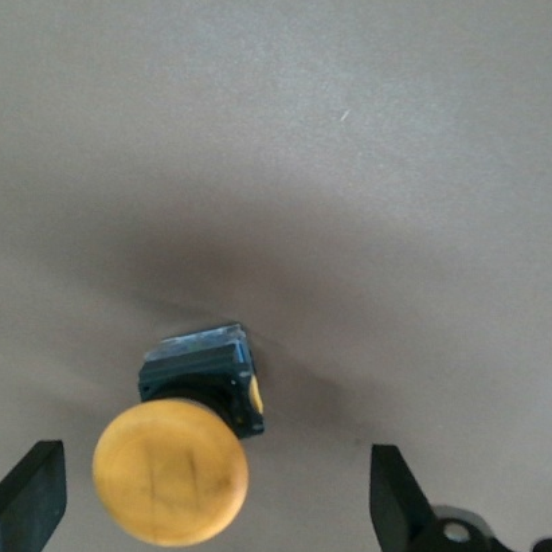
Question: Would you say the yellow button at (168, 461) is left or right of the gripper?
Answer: left

